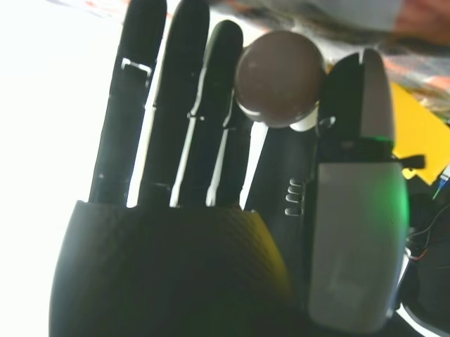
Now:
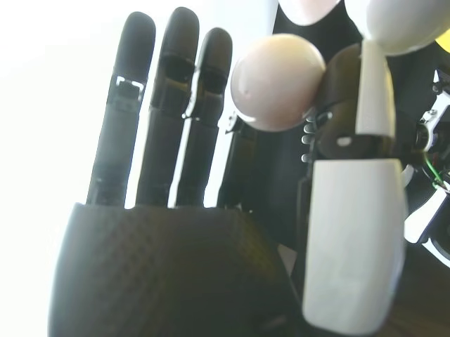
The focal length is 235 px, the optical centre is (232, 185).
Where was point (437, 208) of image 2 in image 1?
[403, 273]
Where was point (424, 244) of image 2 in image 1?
[397, 311]
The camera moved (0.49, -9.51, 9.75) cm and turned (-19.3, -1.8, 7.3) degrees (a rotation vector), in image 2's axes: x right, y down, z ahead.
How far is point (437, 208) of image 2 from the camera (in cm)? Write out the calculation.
In image 1: (403, 273)
Lens distortion: too large to triangulate
Depth by eye ≈ 56.2 cm
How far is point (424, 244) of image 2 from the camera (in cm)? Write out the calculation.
In image 1: (397, 311)
Lens distortion: too large to triangulate
Depth by eye ≈ 62.6 cm
